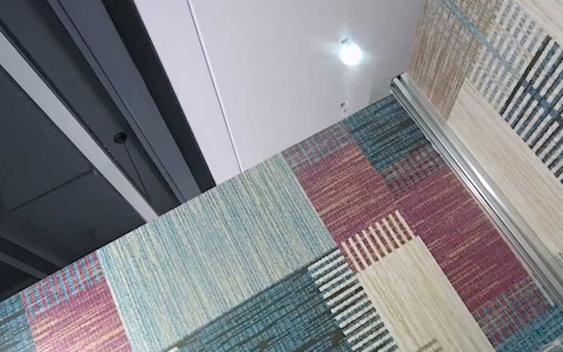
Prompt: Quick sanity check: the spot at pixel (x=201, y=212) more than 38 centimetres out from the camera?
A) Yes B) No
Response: A

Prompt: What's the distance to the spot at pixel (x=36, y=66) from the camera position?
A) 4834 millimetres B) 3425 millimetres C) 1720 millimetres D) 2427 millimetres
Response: C

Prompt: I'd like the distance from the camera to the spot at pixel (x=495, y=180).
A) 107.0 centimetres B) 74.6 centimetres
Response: B

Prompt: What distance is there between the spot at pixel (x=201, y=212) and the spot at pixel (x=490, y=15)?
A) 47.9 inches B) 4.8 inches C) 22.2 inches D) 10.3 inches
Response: C

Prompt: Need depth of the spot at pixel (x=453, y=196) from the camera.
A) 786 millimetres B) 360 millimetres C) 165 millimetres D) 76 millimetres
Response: A

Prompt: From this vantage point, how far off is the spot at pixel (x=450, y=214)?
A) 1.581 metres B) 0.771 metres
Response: B

